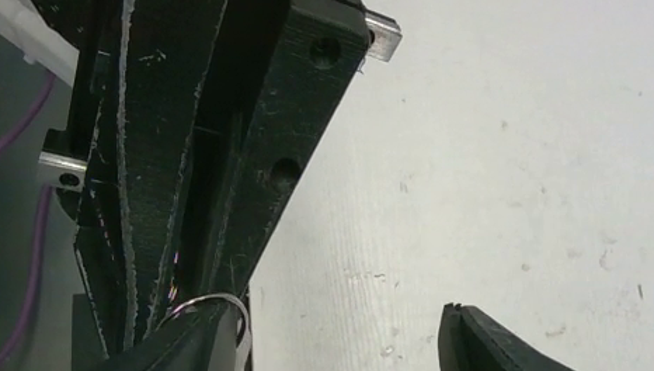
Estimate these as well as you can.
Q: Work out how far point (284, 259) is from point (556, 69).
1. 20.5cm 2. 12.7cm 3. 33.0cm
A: 3. 33.0cm
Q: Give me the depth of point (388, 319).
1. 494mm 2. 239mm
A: 1. 494mm
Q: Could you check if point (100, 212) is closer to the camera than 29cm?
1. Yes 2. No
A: 1. Yes
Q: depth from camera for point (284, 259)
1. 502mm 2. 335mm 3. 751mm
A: 1. 502mm
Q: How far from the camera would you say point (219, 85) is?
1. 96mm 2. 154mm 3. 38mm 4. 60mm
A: 2. 154mm
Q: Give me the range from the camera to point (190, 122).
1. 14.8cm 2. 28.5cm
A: 1. 14.8cm
